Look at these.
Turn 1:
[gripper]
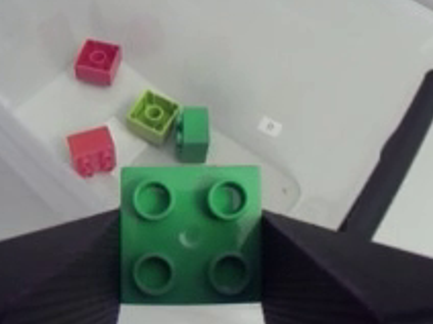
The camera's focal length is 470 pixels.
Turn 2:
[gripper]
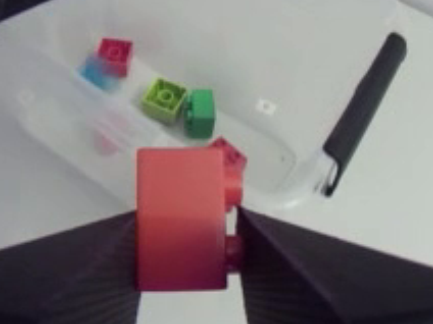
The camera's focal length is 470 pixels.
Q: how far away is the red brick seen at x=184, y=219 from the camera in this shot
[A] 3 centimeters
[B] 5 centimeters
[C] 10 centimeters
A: [C] 10 centimeters
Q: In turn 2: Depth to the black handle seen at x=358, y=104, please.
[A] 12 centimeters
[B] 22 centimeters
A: [B] 22 centimeters
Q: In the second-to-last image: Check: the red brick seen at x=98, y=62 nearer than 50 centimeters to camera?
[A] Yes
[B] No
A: [A] Yes
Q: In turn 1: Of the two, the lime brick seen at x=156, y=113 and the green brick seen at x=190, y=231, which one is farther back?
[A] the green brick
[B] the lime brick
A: [B] the lime brick
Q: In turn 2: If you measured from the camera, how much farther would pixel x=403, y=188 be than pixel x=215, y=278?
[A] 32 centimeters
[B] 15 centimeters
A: [A] 32 centimeters
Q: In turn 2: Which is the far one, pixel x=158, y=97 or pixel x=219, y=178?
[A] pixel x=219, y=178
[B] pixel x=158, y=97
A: [B] pixel x=158, y=97
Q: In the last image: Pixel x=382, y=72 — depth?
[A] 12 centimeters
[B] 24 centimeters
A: [B] 24 centimeters
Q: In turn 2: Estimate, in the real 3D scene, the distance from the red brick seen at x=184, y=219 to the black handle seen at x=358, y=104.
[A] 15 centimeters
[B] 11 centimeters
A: [A] 15 centimeters
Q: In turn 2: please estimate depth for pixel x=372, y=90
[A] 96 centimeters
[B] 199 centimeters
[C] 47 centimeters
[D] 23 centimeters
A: [D] 23 centimeters
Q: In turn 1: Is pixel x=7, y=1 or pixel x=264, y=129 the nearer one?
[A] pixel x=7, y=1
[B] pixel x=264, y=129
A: [A] pixel x=7, y=1
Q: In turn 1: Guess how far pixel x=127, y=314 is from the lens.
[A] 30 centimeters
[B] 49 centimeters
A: [A] 30 centimeters
